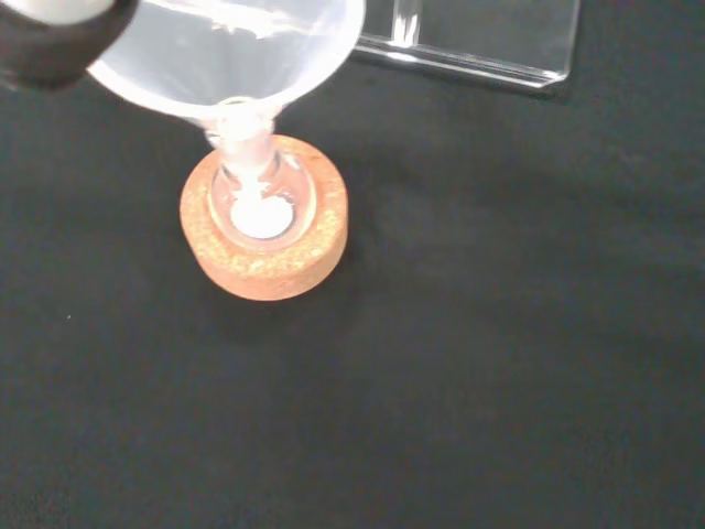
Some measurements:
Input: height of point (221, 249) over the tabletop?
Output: 2.8 cm.
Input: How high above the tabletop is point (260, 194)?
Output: 4.4 cm.
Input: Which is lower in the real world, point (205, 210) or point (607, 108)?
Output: Point (607, 108).
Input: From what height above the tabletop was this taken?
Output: 31.0 cm.
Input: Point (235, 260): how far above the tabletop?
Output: 2.8 cm.
